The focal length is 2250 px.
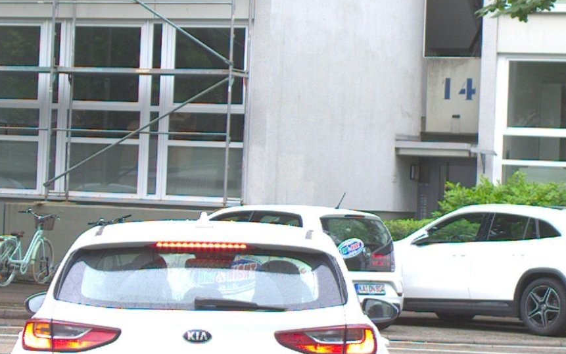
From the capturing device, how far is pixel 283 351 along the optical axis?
9653mm

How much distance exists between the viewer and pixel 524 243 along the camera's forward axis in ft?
91.6

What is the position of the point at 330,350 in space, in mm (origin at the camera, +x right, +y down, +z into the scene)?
(202, 724, 9482)

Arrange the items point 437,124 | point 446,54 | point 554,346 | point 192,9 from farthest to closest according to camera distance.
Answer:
point 446,54, point 437,124, point 192,9, point 554,346

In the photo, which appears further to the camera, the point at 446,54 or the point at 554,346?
the point at 446,54

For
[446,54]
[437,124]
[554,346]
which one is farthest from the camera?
[446,54]

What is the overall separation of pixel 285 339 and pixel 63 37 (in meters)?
27.8

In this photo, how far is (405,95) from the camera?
40827mm

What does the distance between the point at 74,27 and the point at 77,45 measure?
0.85m

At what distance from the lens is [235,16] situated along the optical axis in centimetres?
3591

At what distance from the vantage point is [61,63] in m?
37.0

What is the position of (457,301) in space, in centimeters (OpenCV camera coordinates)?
(220, 156, 2848)

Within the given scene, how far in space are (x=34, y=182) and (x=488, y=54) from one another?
15231 mm

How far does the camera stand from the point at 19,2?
37216 mm

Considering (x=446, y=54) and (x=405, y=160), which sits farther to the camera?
(x=446, y=54)

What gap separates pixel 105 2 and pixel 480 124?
9017 millimetres

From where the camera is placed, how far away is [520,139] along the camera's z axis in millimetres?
41394

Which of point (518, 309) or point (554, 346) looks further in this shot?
point (518, 309)

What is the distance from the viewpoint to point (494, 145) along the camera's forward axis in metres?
41.3

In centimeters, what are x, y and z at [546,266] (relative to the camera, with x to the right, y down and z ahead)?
(321, 109, 2762)

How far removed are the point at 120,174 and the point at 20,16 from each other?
311cm

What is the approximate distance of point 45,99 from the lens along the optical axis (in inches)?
1460

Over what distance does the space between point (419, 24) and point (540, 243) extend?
46.1 feet
